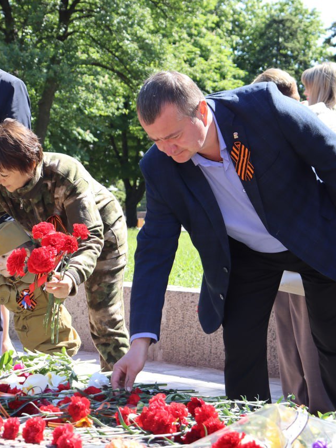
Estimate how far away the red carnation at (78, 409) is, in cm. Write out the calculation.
Endpoints: (78, 395), (78, 421)
Actual span ≈ 8.4 cm
Span in pixels = 421 - 395 = 26 px
Focal length ≈ 750 px
Depth = focal length · actual span / span in pixels = 750 · 8.4 / 26 = 242.3 cm
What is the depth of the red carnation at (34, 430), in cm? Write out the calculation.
Endpoints: (34, 416), (34, 443)
Actual span ≈ 8.3 cm
Span in pixels = 443 - 416 = 27 px
Depth = focal length · actual span / span in pixels = 750 · 8.3 / 27 = 230.6 cm
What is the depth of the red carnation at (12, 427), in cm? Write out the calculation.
Endpoints: (11, 417), (11, 439)
Actual span ≈ 7.1 cm
Span in pixels = 439 - 417 = 22 px
Depth = focal length · actual span / span in pixels = 750 · 7.1 / 22 = 242.0 cm
